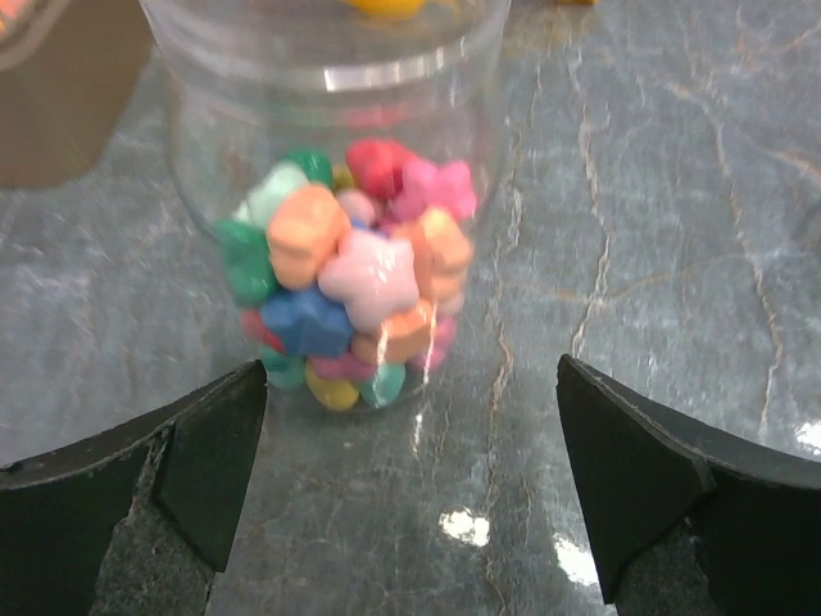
Compared with the jaws, is the jar on the left or the right? left
